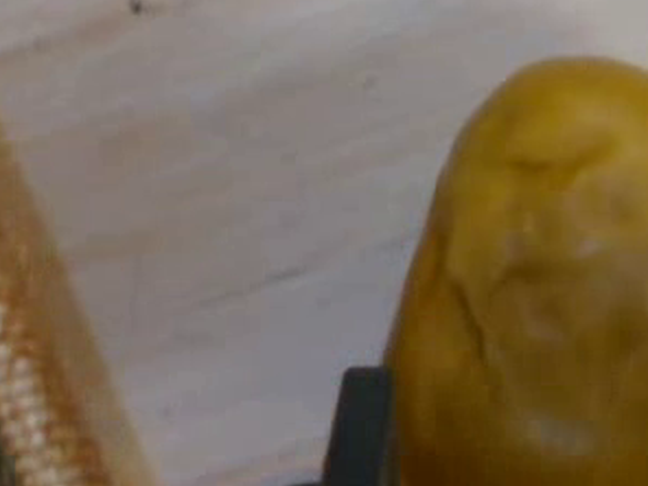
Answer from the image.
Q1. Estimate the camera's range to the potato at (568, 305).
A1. About 19.5 cm.

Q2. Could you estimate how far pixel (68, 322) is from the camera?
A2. Depth: 27.3 cm.

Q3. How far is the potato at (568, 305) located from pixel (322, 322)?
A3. 7.6 cm

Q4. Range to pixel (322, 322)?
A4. The depth is 26.2 cm.

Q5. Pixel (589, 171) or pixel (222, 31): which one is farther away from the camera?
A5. Pixel (222, 31), I'd say.

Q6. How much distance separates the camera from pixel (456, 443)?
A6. 20.0 cm or so.

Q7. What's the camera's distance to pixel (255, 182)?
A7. Roughly 26.8 cm.

